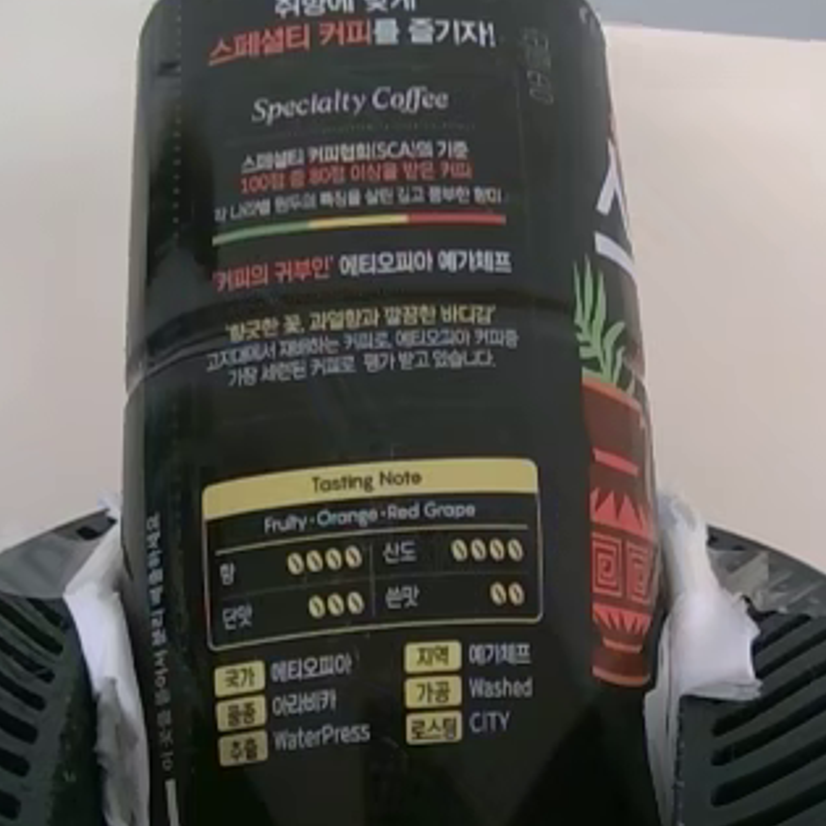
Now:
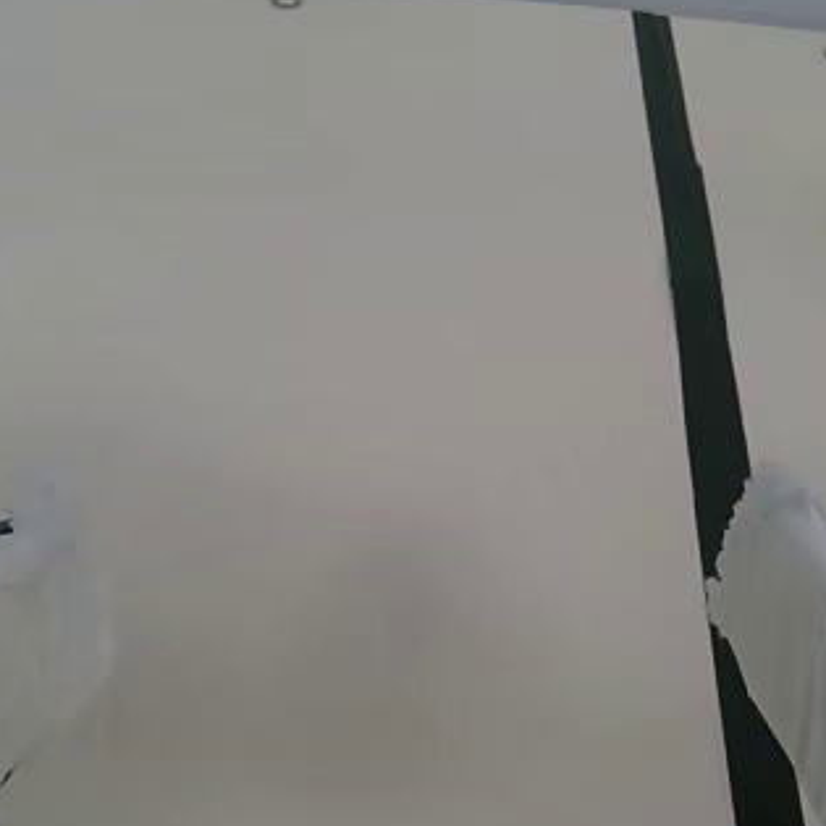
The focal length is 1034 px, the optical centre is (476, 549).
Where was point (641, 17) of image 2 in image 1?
out of view
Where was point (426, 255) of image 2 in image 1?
out of view
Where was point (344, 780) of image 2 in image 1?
out of view
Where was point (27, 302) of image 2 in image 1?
hidden
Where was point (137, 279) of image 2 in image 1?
out of view
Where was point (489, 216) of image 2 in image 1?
out of view
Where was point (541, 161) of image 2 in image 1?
out of view
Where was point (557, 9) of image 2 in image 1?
out of view
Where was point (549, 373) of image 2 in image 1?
out of view
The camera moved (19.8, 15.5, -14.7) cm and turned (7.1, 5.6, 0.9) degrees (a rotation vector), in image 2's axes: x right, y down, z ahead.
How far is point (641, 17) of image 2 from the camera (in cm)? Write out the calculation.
Same point in image 1: out of view, so can't triangulate
Estimated depth ≈ 48.1 cm
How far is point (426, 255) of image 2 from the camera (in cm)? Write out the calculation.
Same point in image 1: out of view, so can't triangulate
Estimated depth ≈ 38.3 cm
